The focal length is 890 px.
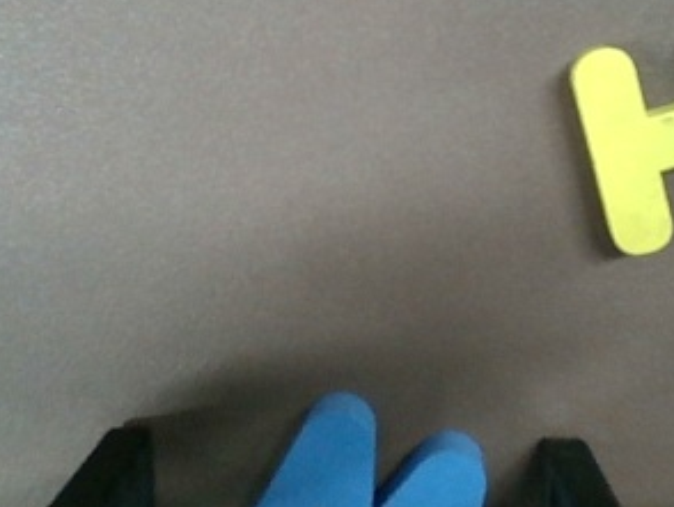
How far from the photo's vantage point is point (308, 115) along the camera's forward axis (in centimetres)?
14.0

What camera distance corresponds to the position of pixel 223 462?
0.514 feet

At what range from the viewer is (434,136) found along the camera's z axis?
0.138 m

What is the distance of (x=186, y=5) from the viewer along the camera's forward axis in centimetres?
13.7

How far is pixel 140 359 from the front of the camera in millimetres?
154

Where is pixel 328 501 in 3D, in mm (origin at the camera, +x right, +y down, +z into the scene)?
(-1, 40, 149)

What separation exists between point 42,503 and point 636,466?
4.01 inches

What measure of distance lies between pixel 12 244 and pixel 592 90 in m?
0.096

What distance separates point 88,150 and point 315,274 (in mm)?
42

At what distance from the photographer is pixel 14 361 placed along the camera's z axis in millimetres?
156

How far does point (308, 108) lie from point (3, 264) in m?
0.057

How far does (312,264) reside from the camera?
14.6 centimetres

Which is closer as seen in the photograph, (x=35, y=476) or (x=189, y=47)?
(x=189, y=47)

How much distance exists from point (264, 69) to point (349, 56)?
1.4cm

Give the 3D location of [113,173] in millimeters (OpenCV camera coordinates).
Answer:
(-36, -13, 146)

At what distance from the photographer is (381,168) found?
0.461 ft

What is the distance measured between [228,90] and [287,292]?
34 millimetres

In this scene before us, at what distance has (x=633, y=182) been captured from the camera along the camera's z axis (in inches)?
5.09

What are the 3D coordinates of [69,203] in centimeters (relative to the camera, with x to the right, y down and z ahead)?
(-4.3, -0.9, 14.8)

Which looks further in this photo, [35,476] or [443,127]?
[35,476]
